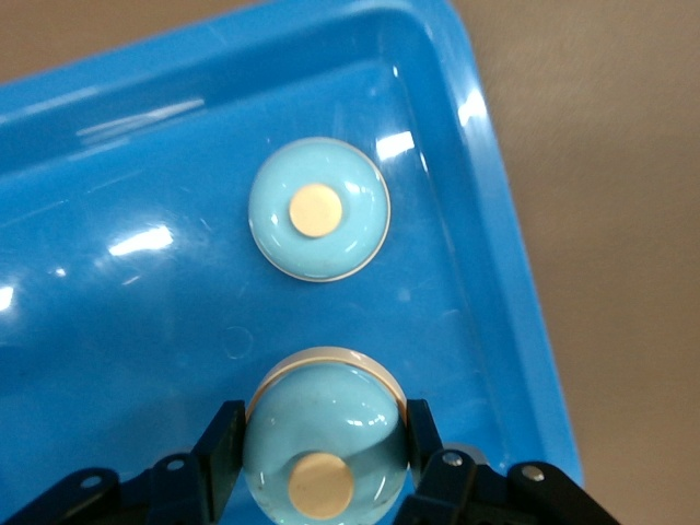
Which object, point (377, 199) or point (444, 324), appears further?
point (444, 324)

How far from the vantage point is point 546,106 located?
0.20 meters

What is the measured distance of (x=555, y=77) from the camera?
197mm

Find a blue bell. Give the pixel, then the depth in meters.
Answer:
(322, 436), 0.130 meters

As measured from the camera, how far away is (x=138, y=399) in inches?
8.19

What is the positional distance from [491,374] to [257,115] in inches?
6.53

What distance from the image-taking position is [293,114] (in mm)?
195

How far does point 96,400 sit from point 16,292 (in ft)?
0.21

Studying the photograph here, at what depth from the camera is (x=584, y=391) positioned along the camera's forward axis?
0.21m

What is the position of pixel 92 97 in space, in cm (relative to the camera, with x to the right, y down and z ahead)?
(-10.3, -6.6, 16.6)

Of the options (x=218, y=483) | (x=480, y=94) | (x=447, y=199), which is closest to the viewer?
(x=218, y=483)

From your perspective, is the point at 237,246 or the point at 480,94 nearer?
the point at 480,94

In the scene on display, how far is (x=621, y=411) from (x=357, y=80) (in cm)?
21.2

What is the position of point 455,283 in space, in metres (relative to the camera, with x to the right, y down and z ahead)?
(0.050, 0.009, 0.205)

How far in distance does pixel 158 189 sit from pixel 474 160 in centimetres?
14.2

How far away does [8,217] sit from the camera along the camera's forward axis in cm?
19.6

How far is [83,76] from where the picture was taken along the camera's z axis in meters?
0.16

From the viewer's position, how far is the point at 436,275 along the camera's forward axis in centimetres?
20.4
